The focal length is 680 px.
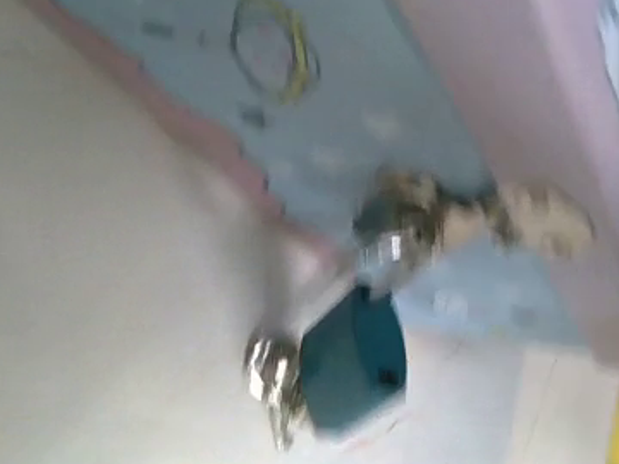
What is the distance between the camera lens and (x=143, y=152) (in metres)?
0.120

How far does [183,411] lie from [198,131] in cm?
5.5

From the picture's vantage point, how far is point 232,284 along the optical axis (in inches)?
5.58

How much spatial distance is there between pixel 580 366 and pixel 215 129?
0.324 m

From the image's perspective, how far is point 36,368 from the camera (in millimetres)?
106

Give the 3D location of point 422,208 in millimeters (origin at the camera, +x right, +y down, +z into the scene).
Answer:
(18, -4, 111)

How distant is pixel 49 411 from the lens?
108 millimetres

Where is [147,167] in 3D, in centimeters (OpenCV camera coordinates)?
(-2.9, -1.1, 12.1)

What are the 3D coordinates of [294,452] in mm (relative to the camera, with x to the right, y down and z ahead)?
(-4, 54, 164)

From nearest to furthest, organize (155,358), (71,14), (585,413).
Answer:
(71,14)
(155,358)
(585,413)

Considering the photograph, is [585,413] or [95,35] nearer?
[95,35]

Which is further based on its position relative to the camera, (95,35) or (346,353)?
(346,353)

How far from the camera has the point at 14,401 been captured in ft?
0.337

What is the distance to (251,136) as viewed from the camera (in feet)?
0.393

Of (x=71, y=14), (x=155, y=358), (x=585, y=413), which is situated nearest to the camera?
(x=71, y=14)

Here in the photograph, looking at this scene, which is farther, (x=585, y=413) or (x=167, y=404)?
(x=585, y=413)

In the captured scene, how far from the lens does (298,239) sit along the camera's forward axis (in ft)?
0.521

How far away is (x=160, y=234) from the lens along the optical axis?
12.5 cm

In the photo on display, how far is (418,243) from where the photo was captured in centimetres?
11.2

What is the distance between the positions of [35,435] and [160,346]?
1.11 inches

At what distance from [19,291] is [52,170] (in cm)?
1.9

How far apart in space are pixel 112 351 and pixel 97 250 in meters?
0.018
